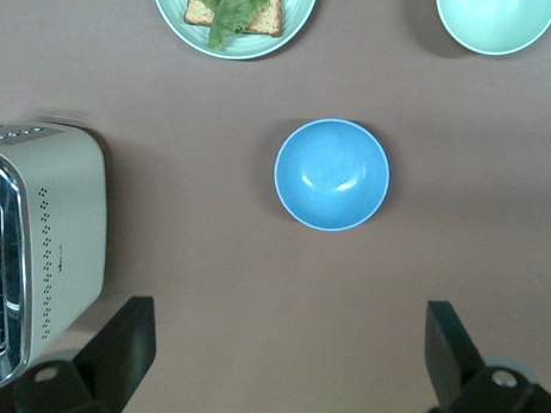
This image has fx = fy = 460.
1. What's the camera depth reading for the blue bowl @ <331, 167>?
about 59.1cm
2. wrist camera vertical offset from the gripper's centerline to the blue bowl @ <331, 167>
0.5cm up
3. Sideways distance, fingertips to the blue bowl @ <331, 167>?
2.4cm to the right
